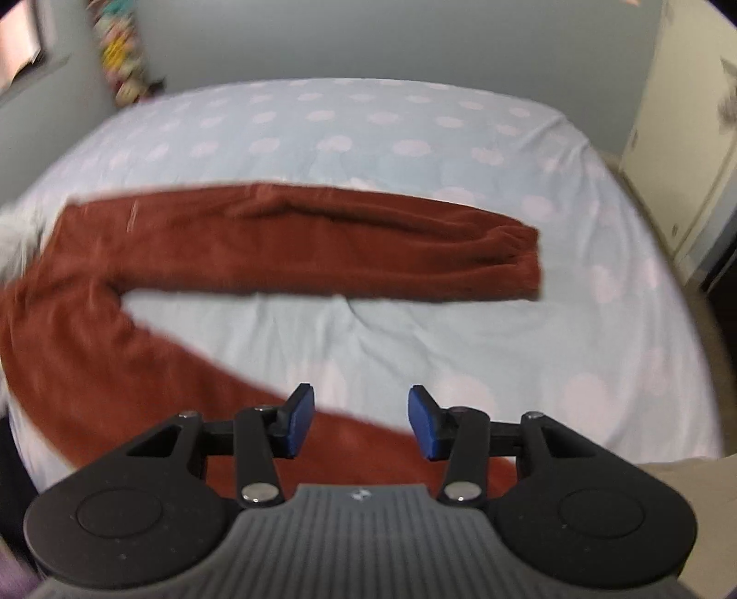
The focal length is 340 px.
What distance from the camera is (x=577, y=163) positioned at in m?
0.623

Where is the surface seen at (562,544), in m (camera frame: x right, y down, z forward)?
(0.032, 0.038, 0.040)

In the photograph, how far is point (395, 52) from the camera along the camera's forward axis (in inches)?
52.03

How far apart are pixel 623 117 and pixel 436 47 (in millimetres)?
1126

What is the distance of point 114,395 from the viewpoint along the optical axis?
0.308 metres

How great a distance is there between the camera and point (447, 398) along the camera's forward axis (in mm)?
325

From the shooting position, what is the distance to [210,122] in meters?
0.740

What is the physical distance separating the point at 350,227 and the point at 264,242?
0.380 ft

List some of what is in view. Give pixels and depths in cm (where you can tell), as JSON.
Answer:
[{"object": "cream wardrobe", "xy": [681, 152]}, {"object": "trousers", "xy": [295, 240], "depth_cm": 43.4}, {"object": "bed", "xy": [414, 322], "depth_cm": 37.7}]

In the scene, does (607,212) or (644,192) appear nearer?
(607,212)

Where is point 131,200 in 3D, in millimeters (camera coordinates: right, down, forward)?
(-441, -206, 514)

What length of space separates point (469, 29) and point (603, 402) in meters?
1.672

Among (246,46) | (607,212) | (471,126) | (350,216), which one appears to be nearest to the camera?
(350,216)

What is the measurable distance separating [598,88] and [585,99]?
0.109 meters

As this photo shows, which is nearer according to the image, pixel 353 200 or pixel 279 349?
pixel 279 349

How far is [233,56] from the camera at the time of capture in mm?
1420

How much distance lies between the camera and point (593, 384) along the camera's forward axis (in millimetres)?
321

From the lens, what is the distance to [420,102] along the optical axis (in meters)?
0.784
